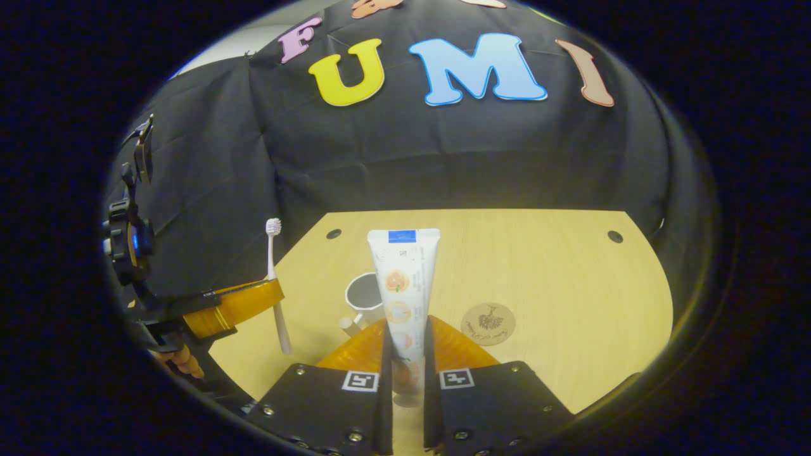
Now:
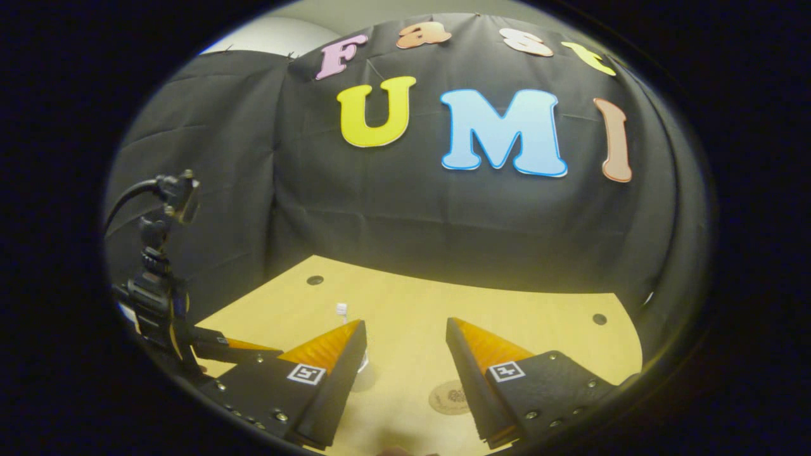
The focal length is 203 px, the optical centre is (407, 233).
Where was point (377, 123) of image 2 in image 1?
[355, 82]
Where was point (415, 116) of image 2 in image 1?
[390, 69]
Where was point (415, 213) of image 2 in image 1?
[412, 152]
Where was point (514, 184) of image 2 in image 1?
[500, 110]
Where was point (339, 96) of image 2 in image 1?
[311, 69]
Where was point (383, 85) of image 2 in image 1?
[350, 51]
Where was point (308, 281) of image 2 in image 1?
[327, 236]
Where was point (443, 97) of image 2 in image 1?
[411, 49]
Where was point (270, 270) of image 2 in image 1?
[291, 237]
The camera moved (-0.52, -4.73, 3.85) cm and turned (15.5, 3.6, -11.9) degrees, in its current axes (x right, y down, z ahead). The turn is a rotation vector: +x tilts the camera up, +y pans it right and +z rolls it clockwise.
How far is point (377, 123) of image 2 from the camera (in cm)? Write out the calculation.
Match in image 1: (355, 82)
Lens distortion: too large to triangulate
Estimated depth ~ 59.3 cm
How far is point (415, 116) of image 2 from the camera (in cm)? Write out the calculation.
Match in image 1: (390, 69)
Lens distortion: too large to triangulate
Estimated depth ~ 55.1 cm
